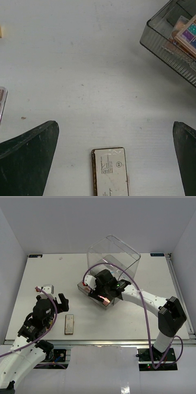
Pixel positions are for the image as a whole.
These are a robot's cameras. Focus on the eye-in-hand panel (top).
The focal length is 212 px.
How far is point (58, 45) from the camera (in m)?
0.370
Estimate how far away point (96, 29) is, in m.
0.395
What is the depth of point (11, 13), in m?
0.370
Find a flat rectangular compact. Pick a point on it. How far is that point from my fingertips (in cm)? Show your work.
Where the fingertips would meet: pixel (114, 126), depth ≈ 14.9 cm
Flat rectangular compact: pixel (111, 189), depth ≈ 31.5 cm
Ahead = object depth − fingertip depth = 31.5 − 14.9 = 16.6 cm
Right of the fingertips ≈ -1.1 cm
Down from the fingertips ≈ 11.3 cm
Distance = √(ahead² + right² + down²) = √(16.6² + (-1.1)² + 11.3²) = 20.1 cm
